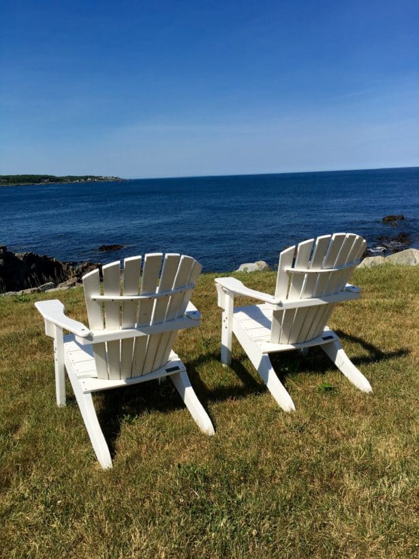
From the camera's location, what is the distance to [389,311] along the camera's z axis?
5.56 m

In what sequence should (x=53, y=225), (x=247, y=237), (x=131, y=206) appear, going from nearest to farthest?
(x=247, y=237)
(x=53, y=225)
(x=131, y=206)

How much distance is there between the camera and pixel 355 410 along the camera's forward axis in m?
3.21

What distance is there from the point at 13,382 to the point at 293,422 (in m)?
2.81

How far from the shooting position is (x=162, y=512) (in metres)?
2.24

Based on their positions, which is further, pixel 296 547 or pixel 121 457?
pixel 121 457

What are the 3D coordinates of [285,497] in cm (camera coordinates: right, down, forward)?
(47, 135, 232)

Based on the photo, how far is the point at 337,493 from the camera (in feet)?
7.73

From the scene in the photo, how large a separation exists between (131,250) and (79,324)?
23.6 meters

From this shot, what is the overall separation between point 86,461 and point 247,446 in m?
1.17

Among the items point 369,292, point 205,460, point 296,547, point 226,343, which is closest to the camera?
point 296,547

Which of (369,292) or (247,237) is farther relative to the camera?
(247,237)

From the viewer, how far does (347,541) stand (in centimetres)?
204

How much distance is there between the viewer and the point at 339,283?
3.51 metres

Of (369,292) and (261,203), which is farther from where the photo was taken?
(261,203)

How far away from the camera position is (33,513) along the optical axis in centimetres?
226

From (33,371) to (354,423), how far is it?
3.23 metres

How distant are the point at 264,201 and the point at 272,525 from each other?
196 ft

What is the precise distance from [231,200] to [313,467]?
63152 mm

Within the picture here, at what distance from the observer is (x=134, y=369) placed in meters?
3.00

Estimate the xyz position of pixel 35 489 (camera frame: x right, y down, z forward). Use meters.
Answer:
(-1.14, 1.37, 2.45)

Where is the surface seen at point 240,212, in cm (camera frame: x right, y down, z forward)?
(376, -823, 4594)

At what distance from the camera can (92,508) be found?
2273mm
